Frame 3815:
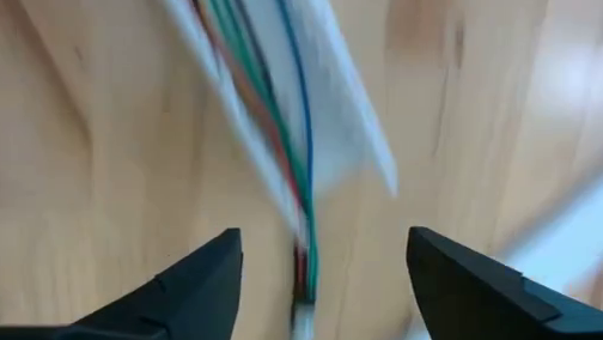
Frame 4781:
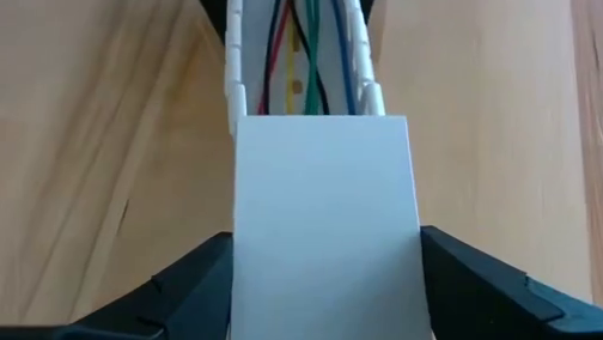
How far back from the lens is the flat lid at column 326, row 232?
97 millimeters
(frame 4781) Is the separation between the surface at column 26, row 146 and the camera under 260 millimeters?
Yes
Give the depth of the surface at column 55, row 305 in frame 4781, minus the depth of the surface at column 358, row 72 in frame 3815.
-54 millimeters
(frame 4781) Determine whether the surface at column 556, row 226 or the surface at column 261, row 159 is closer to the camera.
The surface at column 261, row 159
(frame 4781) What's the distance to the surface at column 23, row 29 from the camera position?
175 millimeters
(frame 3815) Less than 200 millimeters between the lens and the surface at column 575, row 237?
No
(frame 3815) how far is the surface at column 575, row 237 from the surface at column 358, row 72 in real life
186 millimeters
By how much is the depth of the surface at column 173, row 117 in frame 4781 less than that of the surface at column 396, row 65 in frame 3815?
31 millimeters
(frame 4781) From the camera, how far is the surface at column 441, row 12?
173 millimeters
